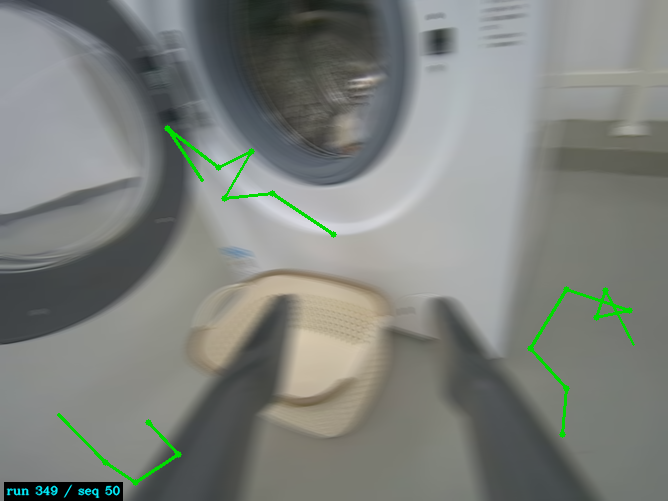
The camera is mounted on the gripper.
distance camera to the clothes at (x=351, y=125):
51 centimeters
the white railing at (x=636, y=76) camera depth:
77 centimeters
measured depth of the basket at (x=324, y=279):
58 centimeters
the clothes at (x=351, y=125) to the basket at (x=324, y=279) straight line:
25 centimeters
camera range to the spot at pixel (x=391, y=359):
56 centimeters
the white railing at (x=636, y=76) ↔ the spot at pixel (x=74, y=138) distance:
116 centimeters
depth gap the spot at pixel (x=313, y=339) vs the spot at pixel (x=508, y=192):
30 centimeters
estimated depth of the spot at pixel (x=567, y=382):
47 centimeters
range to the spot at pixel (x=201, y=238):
108 centimeters
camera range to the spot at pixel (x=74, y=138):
43 centimeters
